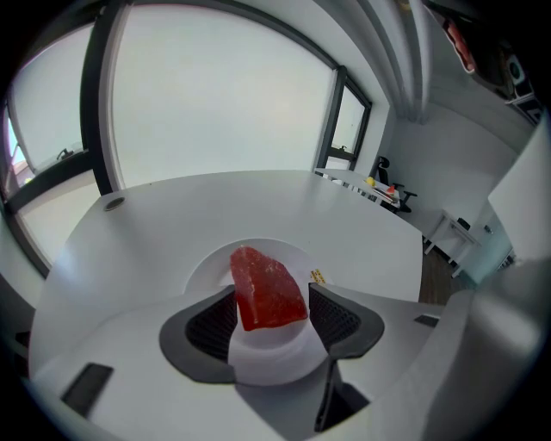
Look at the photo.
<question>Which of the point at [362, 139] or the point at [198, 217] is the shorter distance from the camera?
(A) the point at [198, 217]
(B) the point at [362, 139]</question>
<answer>(A) the point at [198, 217]</answer>
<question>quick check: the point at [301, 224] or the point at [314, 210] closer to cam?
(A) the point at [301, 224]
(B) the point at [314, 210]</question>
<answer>(A) the point at [301, 224]</answer>
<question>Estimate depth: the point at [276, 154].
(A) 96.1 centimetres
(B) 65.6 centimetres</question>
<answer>(A) 96.1 centimetres</answer>
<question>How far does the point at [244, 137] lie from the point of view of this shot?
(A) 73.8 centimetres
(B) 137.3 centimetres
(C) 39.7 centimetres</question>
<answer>(A) 73.8 centimetres</answer>
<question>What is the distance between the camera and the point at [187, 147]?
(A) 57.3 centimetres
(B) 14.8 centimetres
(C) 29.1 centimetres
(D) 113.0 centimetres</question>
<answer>(A) 57.3 centimetres</answer>
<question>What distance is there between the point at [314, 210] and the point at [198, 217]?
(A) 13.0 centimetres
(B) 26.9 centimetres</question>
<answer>(B) 26.9 centimetres</answer>
